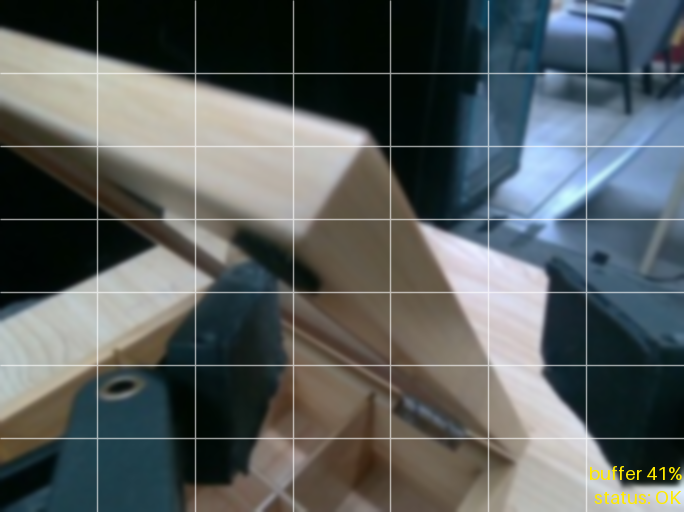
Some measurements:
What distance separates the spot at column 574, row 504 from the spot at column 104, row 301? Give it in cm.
40.4 centimeters

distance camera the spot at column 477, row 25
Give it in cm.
134.7 centimeters

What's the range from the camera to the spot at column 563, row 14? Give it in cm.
259.7 centimeters

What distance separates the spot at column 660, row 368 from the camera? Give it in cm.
6.4 centimeters

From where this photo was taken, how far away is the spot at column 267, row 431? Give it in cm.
32.9 centimeters

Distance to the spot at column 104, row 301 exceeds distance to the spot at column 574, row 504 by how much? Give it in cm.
17.2 centimeters

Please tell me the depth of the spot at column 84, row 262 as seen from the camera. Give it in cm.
84.3 centimeters

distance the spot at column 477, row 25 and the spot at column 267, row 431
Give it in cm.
134.1 centimeters

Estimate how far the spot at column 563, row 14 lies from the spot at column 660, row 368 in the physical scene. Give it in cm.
308.9 centimeters

